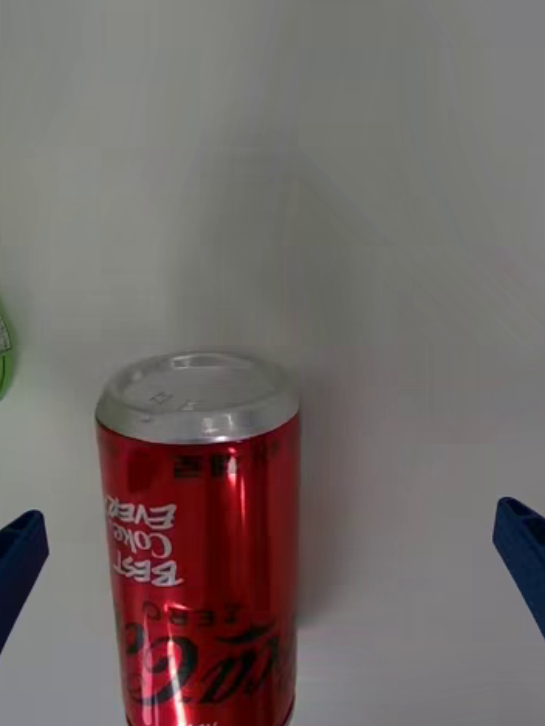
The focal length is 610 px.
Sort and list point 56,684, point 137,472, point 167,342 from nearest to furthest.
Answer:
point 137,472 → point 167,342 → point 56,684

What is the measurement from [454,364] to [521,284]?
0.088 ft

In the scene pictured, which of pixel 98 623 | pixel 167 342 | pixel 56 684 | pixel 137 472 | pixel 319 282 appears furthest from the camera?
pixel 56 684

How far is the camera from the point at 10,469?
22.8 centimetres

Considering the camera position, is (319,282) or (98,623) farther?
(98,623)

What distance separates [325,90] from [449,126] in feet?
0.10

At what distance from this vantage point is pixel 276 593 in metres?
0.16

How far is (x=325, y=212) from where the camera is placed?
0.525 feet

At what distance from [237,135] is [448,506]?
0.12 metres

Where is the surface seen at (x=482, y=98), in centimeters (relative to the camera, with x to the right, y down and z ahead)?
(4.9, -6.2, 14.0)

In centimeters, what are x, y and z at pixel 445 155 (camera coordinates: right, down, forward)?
(4.2, -5.1, 14.6)

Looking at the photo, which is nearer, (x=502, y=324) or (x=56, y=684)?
(x=502, y=324)

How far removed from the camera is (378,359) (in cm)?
16.8

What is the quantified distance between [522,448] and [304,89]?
110 millimetres

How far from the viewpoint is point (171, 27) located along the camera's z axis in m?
0.16

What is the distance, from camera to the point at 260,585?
153 mm

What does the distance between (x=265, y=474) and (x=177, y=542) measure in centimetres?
2.6

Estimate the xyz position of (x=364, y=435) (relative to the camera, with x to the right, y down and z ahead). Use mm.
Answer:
(27, 21, 176)

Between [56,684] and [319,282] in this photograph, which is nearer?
[319,282]

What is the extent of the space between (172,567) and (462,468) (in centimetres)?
8.3

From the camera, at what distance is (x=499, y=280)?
0.15 m

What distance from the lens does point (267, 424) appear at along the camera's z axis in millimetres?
144

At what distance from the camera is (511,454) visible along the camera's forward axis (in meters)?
0.16
